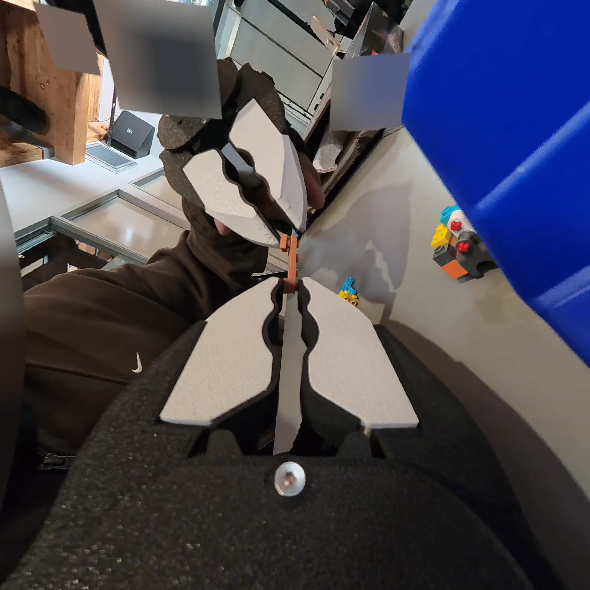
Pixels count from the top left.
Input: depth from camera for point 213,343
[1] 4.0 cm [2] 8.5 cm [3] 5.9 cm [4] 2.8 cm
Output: [2]
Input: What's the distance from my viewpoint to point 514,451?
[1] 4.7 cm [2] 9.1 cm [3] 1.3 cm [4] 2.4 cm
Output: [2]
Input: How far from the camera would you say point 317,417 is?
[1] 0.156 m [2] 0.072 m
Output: [2]
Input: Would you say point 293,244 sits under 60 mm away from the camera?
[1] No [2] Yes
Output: [1]
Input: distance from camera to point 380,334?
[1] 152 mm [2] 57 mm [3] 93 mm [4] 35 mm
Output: [3]
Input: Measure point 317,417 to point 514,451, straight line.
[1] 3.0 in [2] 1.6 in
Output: [1]
